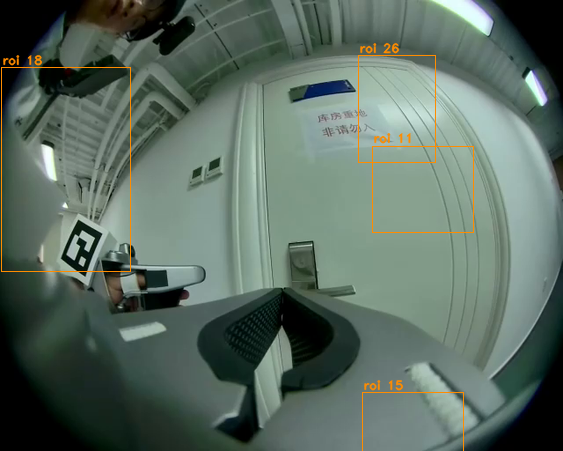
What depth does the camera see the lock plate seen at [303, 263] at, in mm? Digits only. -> 345
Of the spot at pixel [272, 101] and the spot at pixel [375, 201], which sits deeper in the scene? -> spot at pixel [272, 101]
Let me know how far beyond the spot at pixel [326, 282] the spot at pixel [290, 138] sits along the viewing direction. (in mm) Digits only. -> 94
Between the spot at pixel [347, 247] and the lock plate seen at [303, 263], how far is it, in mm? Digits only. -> 123
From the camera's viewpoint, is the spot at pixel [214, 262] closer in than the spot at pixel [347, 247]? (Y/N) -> N.
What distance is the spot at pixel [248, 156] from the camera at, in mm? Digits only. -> 439
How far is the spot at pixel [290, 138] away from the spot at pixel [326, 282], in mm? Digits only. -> 474
